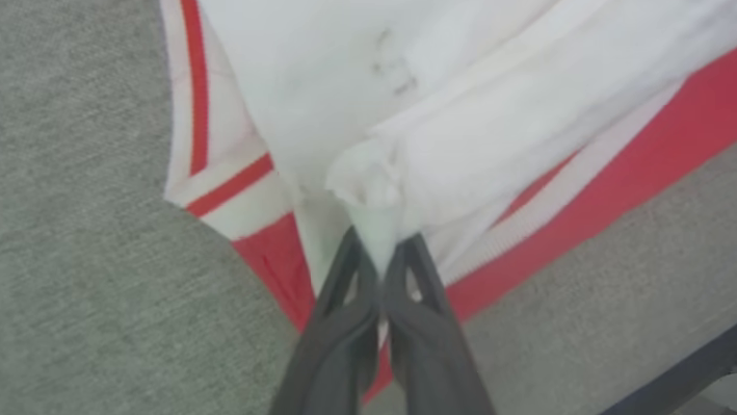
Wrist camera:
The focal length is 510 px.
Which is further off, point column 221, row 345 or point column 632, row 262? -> Point column 632, row 262.
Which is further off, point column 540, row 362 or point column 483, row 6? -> Point column 540, row 362.
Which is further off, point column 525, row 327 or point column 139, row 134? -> Point column 525, row 327.
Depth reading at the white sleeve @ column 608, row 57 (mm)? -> 126mm.
